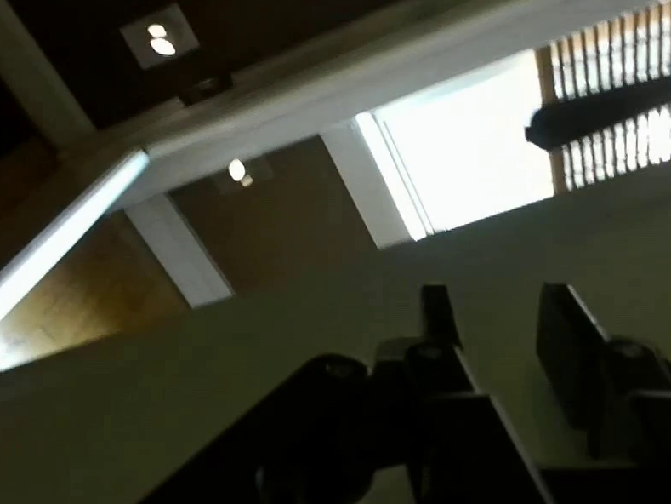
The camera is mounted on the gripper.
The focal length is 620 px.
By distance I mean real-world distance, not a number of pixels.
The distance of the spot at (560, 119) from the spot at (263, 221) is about 1044 millimetres.
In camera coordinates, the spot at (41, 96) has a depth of 1078 millimetres.
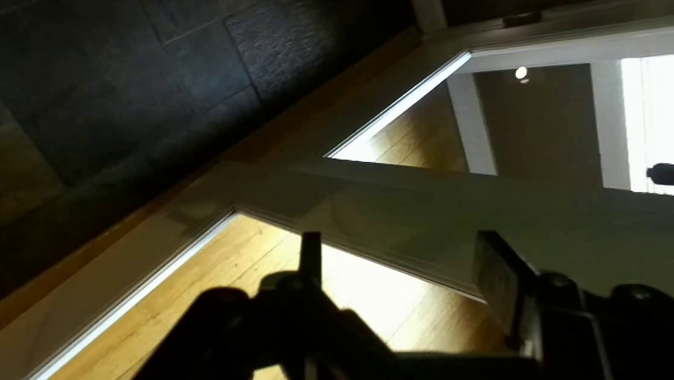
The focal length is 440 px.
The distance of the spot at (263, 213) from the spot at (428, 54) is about 711 millimetres.
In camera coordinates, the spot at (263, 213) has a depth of 735 millimetres.
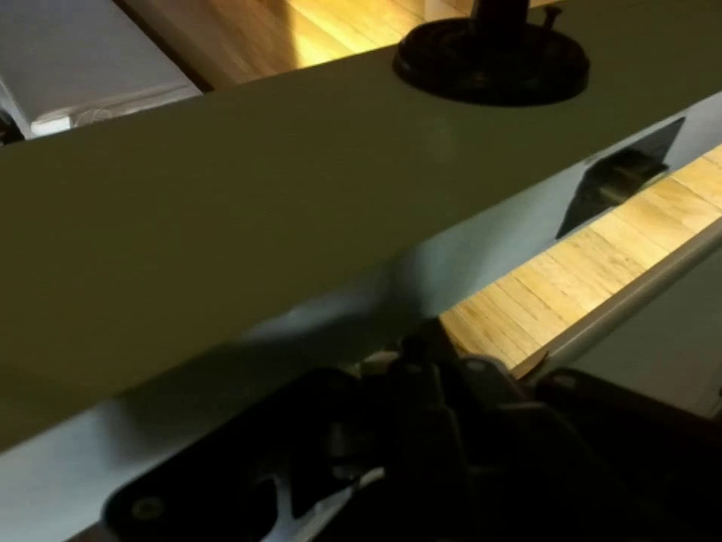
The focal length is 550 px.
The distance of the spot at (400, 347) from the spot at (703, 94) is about 143 millimetres.
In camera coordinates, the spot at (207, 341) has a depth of 101 millimetres.
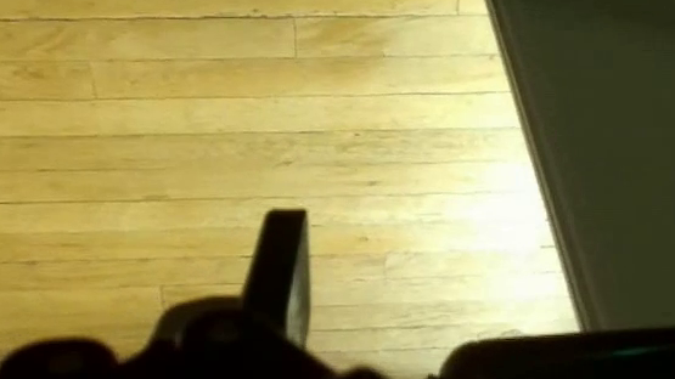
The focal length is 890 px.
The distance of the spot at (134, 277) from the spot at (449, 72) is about 694 millimetres.
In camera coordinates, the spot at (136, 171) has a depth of 1460 millimetres.
